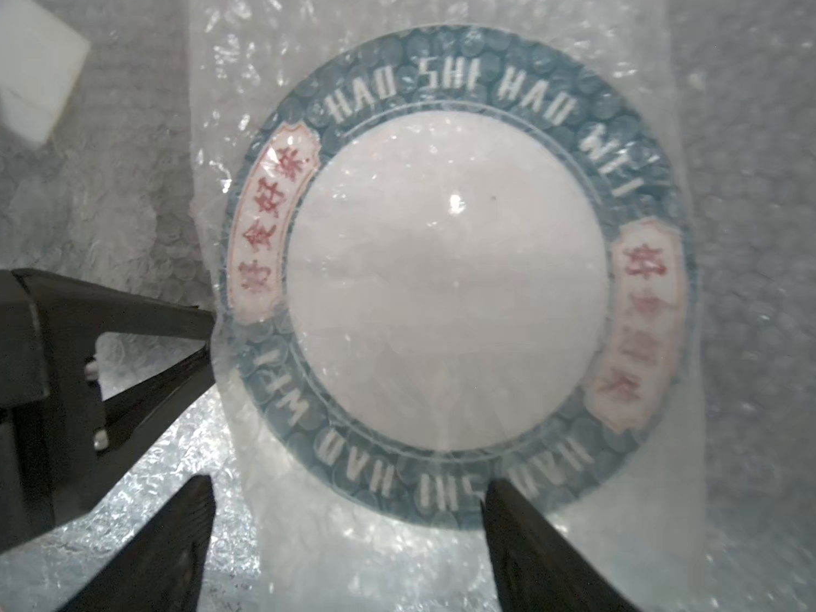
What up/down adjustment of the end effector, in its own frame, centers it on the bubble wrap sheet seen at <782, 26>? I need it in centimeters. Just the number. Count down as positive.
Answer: -10.9
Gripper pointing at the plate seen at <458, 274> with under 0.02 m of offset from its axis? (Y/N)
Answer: N
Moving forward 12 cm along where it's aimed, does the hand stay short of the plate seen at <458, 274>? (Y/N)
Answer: N
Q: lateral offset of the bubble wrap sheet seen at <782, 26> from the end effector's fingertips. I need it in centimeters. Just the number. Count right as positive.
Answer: +17.4
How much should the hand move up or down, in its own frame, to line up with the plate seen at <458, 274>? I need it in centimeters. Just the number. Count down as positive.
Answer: -2.3
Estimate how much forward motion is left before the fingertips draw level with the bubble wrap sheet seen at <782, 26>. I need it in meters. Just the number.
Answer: 0.119
